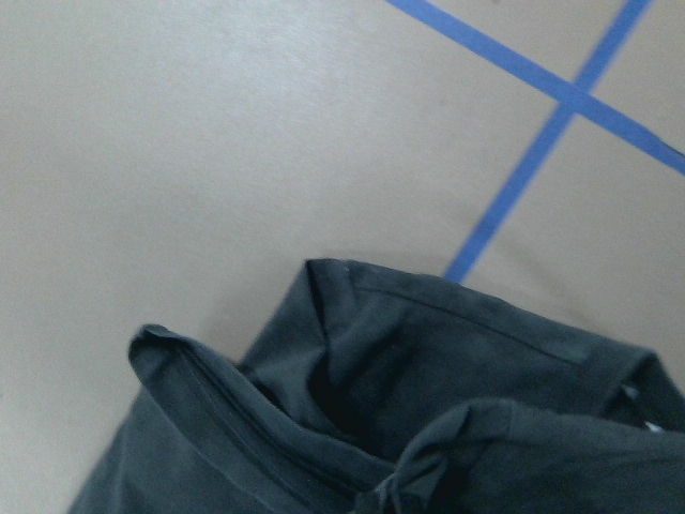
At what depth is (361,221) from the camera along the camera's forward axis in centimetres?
26.1

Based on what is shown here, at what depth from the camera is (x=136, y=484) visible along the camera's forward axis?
0.906 feet

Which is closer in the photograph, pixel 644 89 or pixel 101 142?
pixel 644 89

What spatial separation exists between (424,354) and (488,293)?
0.145 feet

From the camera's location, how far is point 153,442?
0.896 feet

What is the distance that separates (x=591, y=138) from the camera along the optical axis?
0.237 m

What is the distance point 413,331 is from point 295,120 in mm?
129

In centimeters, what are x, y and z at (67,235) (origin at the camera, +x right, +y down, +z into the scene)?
(-16.7, -1.2, 29.9)

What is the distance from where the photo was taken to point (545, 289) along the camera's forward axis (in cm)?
24.2

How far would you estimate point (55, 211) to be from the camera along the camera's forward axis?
302 mm

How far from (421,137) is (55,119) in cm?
22.3

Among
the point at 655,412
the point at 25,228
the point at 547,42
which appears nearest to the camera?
the point at 655,412

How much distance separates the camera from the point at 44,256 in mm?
302

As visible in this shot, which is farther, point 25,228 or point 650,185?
point 25,228

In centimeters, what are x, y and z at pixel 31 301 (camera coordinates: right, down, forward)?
(-19.2, 2.8, 30.4)

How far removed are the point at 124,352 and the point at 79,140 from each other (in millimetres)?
130

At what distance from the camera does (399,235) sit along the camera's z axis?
25.7cm

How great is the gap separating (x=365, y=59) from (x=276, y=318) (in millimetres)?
145

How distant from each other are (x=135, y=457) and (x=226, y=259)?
0.401ft

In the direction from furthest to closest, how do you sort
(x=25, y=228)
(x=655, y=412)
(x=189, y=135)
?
(x=25, y=228)
(x=189, y=135)
(x=655, y=412)

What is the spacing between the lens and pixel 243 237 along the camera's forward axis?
273 mm

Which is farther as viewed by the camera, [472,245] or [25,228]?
[25,228]

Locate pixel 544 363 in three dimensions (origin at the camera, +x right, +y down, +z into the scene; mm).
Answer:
(95, 51, 234)
